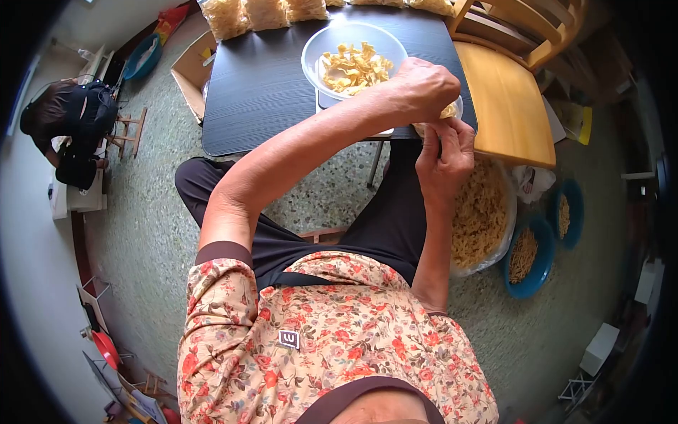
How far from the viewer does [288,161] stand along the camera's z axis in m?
0.22

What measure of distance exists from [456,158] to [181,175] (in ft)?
1.76

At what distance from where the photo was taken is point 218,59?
0.39 m

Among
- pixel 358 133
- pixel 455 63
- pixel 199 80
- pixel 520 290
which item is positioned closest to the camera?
pixel 358 133

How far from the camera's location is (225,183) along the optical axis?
0.23 m

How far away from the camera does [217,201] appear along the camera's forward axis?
22.7 cm

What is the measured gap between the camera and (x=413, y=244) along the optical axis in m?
0.42

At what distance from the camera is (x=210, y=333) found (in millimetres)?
137

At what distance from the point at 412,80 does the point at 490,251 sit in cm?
80.2

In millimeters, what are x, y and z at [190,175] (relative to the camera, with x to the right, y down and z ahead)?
(-337, -81, 411)

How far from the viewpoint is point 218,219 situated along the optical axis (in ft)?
0.69

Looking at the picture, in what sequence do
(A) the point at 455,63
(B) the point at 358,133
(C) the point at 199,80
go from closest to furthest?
(B) the point at 358,133, (A) the point at 455,63, (C) the point at 199,80

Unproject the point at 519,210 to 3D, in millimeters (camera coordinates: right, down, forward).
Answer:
(1000, -1, 911)

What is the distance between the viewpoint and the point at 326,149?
0.734 ft

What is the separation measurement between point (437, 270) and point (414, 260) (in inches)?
3.45

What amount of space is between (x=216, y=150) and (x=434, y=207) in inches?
16.51

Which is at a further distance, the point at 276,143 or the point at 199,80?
the point at 199,80

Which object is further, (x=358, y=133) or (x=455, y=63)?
(x=455, y=63)

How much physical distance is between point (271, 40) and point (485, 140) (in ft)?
1.94

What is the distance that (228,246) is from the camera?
0.19 m

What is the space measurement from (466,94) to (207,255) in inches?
21.71

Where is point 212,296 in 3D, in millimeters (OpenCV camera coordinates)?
(-110, 74, 159)

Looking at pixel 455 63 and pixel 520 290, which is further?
pixel 520 290
